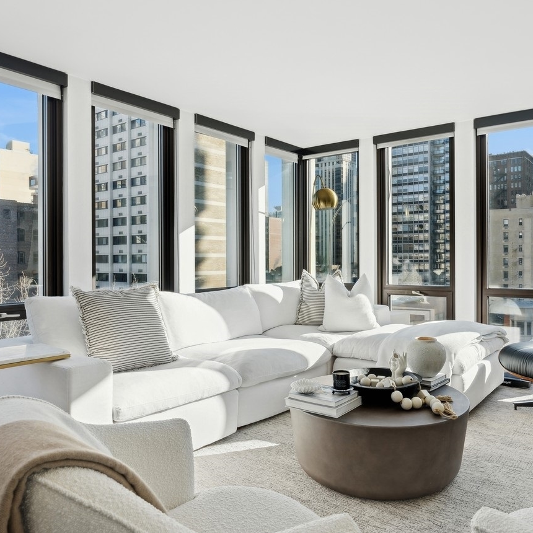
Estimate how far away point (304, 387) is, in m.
2.029
